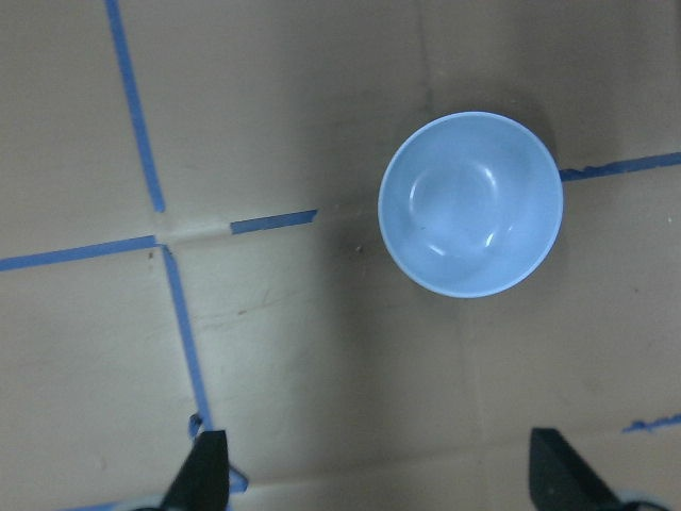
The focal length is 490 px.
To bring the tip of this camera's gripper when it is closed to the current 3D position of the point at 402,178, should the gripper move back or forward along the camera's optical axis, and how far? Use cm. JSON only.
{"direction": "forward", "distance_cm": 22.7}

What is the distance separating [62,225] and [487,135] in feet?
1.16

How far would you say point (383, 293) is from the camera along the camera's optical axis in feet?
1.40

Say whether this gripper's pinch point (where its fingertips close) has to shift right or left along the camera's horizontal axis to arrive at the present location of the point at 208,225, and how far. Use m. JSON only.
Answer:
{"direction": "left", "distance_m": 0.127}

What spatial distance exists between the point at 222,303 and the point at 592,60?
367 mm

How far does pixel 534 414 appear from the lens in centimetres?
44.7

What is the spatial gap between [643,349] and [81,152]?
1.681 feet

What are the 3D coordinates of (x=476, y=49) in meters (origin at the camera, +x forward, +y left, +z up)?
(0.396, -0.105, 0.165)

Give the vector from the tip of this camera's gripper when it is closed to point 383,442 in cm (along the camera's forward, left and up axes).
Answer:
(28.9, -2.3, -11.3)

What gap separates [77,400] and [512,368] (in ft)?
1.28

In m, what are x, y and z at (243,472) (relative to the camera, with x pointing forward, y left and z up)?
(0.452, 0.094, -0.200)

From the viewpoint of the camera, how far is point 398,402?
1.454 feet

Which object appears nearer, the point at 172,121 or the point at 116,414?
the point at 172,121

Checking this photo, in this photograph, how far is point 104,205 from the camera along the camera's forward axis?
0.41 meters

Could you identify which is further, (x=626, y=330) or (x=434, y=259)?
(x=626, y=330)

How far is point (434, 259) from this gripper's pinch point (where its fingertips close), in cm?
25.6

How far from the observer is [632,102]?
1.325 ft

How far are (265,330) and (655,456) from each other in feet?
1.25

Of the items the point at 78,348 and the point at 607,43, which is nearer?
the point at 607,43

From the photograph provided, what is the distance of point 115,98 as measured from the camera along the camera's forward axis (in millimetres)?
397

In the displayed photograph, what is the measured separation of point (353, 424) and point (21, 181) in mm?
351

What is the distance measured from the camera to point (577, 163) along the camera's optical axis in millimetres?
412

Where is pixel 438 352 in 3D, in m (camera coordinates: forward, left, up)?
(0.436, -0.083, -0.087)

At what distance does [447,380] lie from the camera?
17.34 inches

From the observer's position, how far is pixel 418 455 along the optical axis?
0.45m
